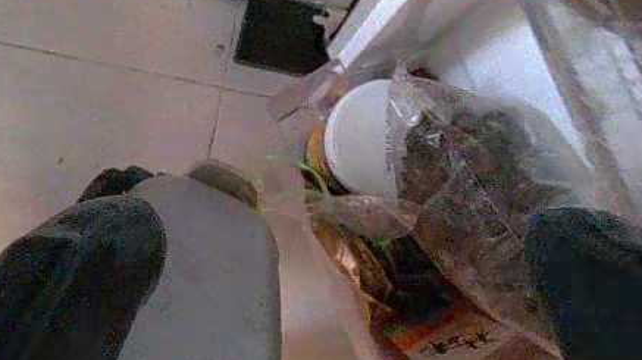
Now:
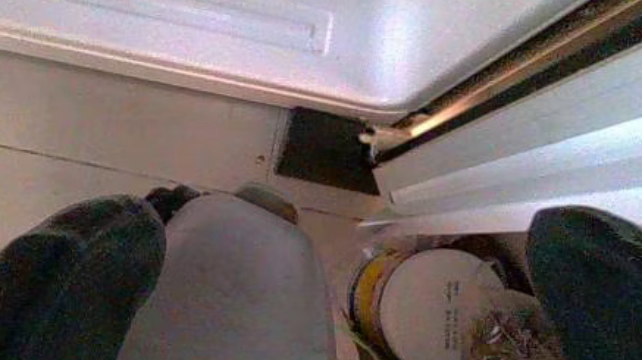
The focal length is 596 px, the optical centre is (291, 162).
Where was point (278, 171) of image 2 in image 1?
[236, 59]
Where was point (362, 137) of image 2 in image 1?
[315, 19]
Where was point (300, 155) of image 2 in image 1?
[257, 41]
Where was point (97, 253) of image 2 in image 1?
on the gripper
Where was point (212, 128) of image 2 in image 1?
[175, 19]
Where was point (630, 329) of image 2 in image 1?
on the gripper
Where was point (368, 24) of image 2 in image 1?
out of view
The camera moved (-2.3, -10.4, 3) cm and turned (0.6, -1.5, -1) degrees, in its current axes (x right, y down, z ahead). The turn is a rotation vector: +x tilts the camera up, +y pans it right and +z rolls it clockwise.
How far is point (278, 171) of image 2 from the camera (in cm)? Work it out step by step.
In image 1: (236, 59)
Lens distortion: small
Without the rotation = (236, 59) rotated by (-0.6, 1.5, 1) degrees = (254, 65)
Disparity in y = 65 - 171 = -106 px
Pixels from centre = 65 - 162 = -97 px
Depth = (focal length × move down - pixels from centre × move ahead) / disparity = (596 × (-10.4) - (-97) × 3) / (-106) = (-6198.4 - (-291)) / (-106) = -5907.4 / (-106) = 55.7 cm
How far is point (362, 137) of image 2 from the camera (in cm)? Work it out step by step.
In image 1: (315, 19)
Lens distortion: small
Without the rotation = (315, 19) rotated by (-0.6, 1.5, 1) degrees = (333, 26)
Disparity in y = 26 - 137 = -111 px
Pixels from centre = 26 - 162 = -136 px
Depth = (focal length × move down - pixels from centre × move ahead) / disparity = (596 × (-10.4) - (-136) × 3) / (-111) = (-6198.4 - (-408)) / (-111) = -5790.4 / (-111) = 52.2 cm
